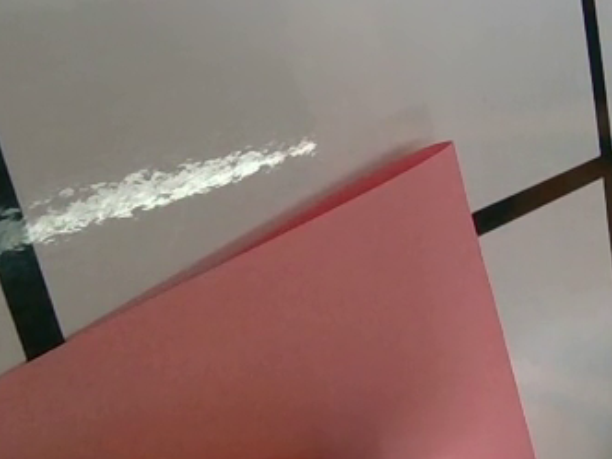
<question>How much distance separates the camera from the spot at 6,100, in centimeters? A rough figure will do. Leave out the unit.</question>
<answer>7</answer>
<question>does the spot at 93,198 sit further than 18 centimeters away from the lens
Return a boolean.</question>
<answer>False</answer>
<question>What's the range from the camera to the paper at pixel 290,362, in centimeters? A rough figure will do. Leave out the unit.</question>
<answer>9</answer>
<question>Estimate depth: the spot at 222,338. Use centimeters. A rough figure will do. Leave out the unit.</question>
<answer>8</answer>
